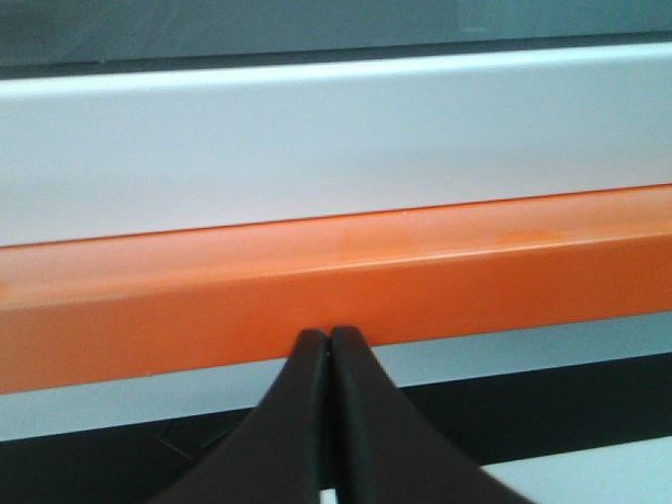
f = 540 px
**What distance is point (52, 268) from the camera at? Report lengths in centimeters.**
roughly 11.9 cm

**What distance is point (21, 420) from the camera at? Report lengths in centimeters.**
roughly 16.2 cm

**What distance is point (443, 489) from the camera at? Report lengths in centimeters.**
roughly 6.3 cm

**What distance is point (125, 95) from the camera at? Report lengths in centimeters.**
roughly 11.4 cm

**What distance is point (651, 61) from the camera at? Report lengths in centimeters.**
roughly 12.6 cm

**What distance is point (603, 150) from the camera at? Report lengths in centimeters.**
roughly 13.5 cm

